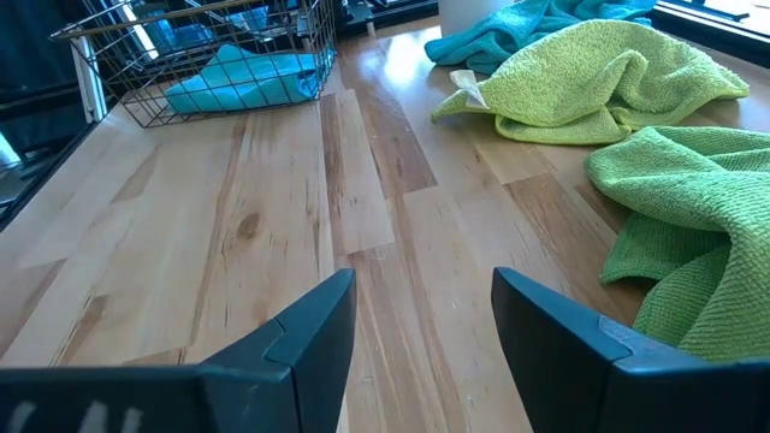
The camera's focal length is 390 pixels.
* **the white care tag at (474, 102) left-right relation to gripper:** Right
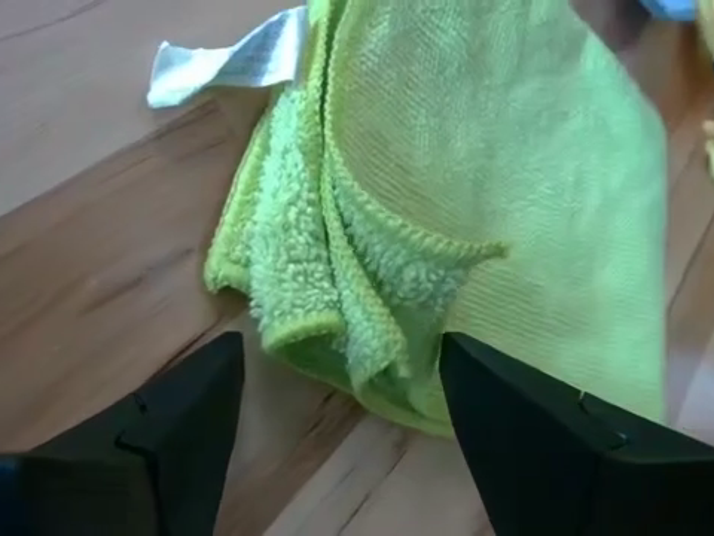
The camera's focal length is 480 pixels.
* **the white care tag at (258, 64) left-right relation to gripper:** Left
